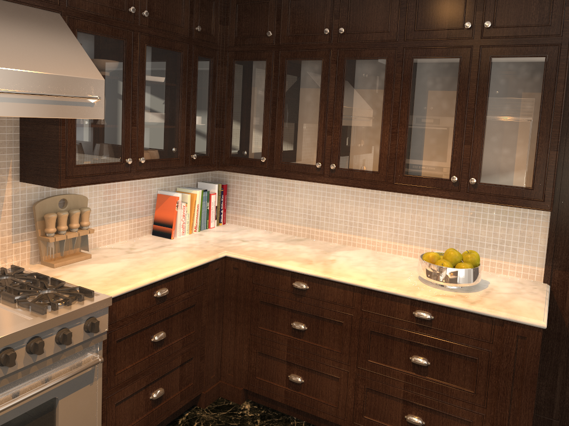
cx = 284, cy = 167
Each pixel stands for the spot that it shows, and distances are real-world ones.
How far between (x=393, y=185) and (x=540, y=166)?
729 mm

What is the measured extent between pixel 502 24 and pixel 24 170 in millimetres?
2434

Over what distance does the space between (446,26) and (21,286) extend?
238 centimetres

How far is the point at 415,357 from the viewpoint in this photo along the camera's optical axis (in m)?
2.39

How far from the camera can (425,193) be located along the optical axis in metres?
2.63

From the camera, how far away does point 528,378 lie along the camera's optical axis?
2145 mm

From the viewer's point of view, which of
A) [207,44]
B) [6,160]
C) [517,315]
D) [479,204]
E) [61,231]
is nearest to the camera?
[517,315]

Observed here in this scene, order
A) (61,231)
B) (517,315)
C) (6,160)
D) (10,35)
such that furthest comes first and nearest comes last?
(61,231), (6,160), (517,315), (10,35)

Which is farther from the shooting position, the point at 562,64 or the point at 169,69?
the point at 169,69

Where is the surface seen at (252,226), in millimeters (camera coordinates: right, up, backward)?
(-231, -430, -3553)

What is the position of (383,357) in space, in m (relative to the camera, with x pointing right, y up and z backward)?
(0.50, -0.97, -2.49)

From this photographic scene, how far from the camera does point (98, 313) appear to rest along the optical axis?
207 centimetres

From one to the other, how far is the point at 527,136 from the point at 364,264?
1.09 meters

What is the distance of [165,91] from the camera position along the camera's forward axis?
2.80 metres

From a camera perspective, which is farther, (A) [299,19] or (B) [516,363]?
(A) [299,19]

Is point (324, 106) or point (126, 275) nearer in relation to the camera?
point (126, 275)

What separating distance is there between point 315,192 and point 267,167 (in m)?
0.40

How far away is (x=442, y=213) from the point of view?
2.88 m

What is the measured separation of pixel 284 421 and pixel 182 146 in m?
1.70

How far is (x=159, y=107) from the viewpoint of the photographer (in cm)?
277

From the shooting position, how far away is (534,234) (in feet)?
8.69

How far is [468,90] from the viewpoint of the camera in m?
2.49

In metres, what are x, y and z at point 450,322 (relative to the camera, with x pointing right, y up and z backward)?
(0.78, -0.73, -2.30)
